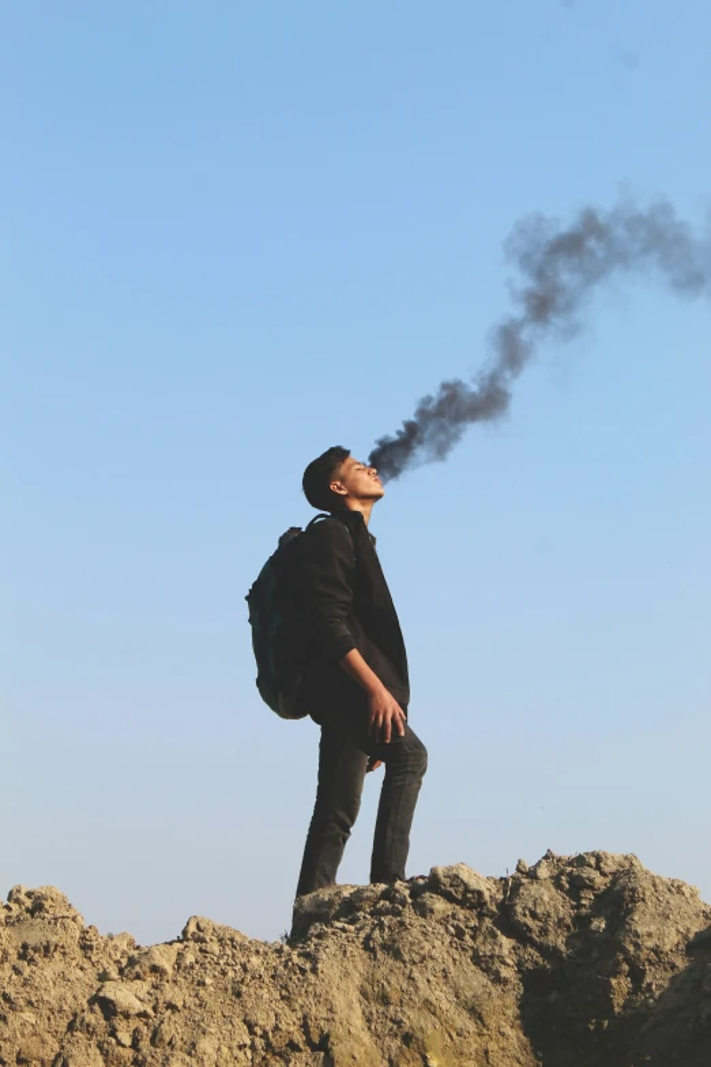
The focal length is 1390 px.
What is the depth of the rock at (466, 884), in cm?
575.8
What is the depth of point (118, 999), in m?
5.281
